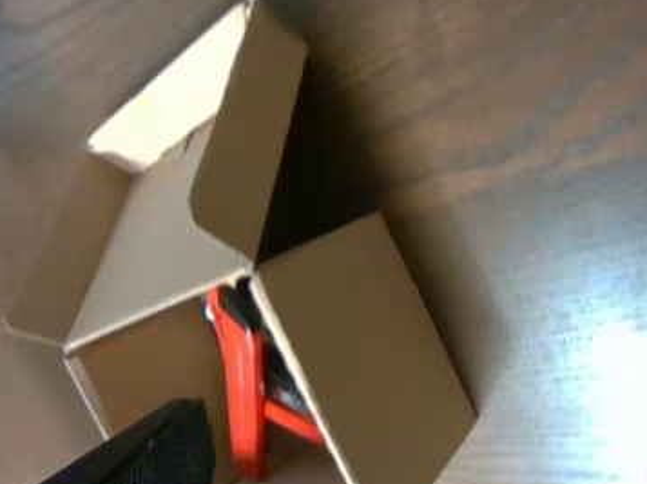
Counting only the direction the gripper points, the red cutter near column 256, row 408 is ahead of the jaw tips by 7.9 in.
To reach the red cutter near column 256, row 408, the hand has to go left.
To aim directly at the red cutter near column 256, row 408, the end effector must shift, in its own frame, down.
